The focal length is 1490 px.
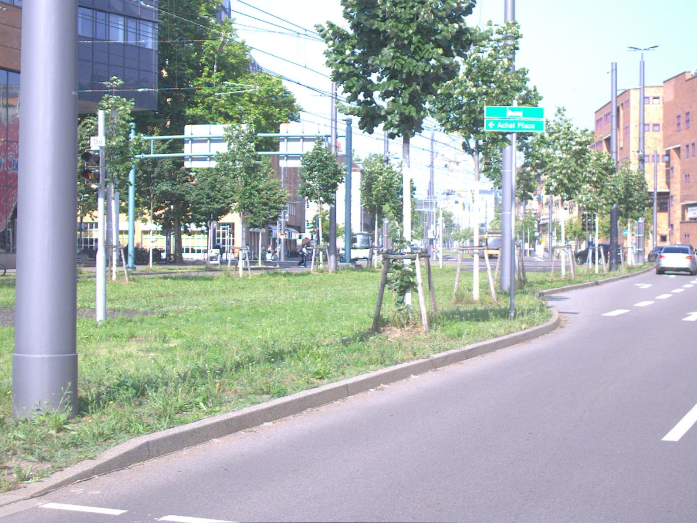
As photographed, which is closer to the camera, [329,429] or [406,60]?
[329,429]

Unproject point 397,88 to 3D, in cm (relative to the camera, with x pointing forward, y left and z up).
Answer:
(1965, -64, 226)

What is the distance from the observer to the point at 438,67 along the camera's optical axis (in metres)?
19.5

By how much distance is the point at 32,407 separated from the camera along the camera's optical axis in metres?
10.7

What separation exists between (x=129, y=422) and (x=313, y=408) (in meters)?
2.07

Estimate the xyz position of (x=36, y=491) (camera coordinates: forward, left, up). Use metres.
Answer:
(8.41, 1.76, -1.29)

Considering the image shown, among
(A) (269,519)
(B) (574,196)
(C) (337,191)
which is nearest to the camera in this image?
(A) (269,519)

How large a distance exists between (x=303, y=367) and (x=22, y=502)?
24.5 ft

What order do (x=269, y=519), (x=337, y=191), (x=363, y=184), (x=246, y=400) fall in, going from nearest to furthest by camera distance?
1. (x=269, y=519)
2. (x=246, y=400)
3. (x=337, y=191)
4. (x=363, y=184)

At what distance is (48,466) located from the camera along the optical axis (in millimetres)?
9146

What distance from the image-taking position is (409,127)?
19983mm

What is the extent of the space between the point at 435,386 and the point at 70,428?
16.3 ft

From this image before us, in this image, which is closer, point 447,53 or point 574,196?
point 447,53

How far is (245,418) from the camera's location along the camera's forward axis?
11.0 metres

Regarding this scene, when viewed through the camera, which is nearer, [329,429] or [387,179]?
[329,429]

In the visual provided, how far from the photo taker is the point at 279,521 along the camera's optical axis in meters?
7.93

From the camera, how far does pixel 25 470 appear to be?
911 cm

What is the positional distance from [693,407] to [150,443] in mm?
5756

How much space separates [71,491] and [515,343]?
11641 millimetres

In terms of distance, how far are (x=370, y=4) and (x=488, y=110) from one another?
36.5 feet

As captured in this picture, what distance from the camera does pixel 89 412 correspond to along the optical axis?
11128mm

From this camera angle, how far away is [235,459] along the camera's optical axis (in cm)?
990

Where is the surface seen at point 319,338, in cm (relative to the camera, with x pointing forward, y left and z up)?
(1960, 38, -100)
